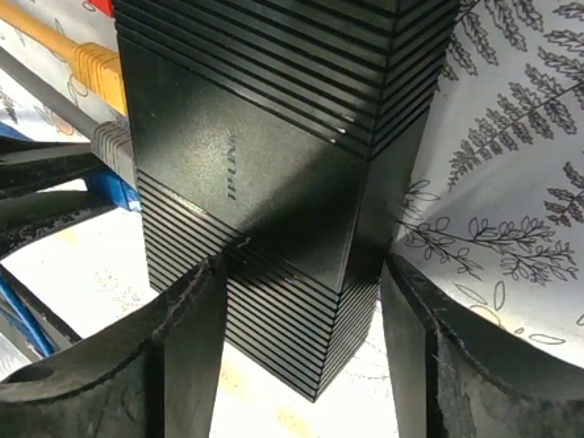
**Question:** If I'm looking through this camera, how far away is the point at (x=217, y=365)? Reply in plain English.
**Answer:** Its depth is about 5.3 inches.

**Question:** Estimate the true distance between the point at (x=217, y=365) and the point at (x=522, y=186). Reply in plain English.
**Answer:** Estimated: 3.1 inches.

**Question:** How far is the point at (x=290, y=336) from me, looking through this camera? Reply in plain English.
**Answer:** The point at (x=290, y=336) sits about 5.9 inches away.

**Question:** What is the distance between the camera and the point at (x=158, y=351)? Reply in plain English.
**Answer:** Around 3.4 inches.

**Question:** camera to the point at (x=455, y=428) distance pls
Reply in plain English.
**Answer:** 2.9 inches, roughly.

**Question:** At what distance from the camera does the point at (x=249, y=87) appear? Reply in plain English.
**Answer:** 4.1 inches or so.

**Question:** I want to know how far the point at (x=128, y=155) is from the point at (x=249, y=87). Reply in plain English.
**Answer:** They're about 2.8 inches apart.

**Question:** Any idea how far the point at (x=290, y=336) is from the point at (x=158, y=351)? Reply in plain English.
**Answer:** 2.7 inches

